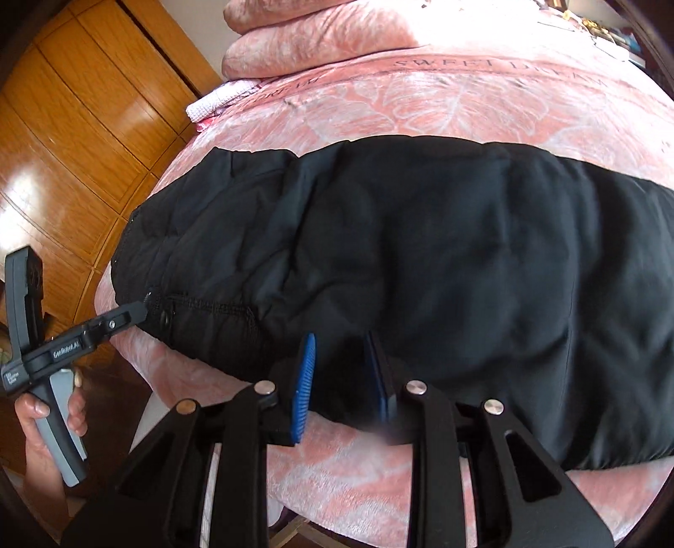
Q1. Along the viewing direction, how far away is the spot at pixel (196,153) in inches? Tell me briefly.
A1. About 20.8 inches from the camera.

Q2. what depth is the spot at pixel (514,262) at
Report lengths in inches. Tell me briefly.
A2. About 4.2 inches from the camera.

Q3. Is the spot at pixel (374,357) nearer to the camera than the spot at pixel (385,120), or the other way round? Tell me briefly.
A3. It's the spot at pixel (374,357).

